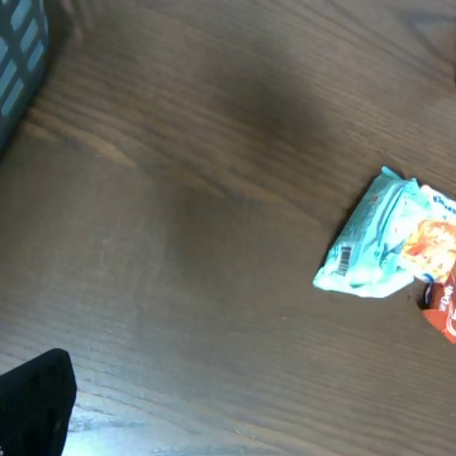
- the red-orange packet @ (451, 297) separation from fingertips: 0.30m.
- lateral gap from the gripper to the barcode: Right: 0.06m.
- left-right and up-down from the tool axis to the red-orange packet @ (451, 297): Right: 0.16m, down: 0.14m.
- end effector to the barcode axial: 0.22m.
